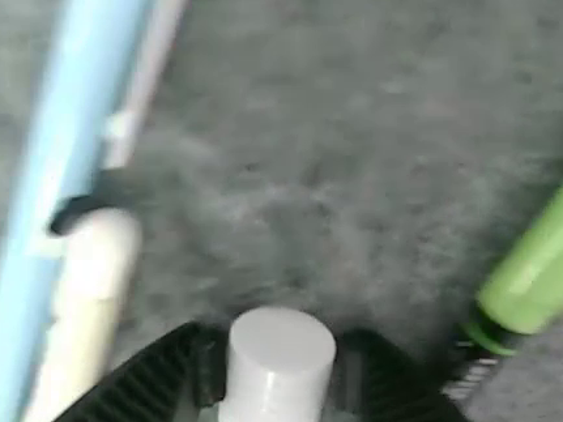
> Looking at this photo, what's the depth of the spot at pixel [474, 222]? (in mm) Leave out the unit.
108
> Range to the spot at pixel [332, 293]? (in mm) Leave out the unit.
116
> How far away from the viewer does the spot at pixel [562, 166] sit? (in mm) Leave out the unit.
104
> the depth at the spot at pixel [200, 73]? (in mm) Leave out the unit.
99
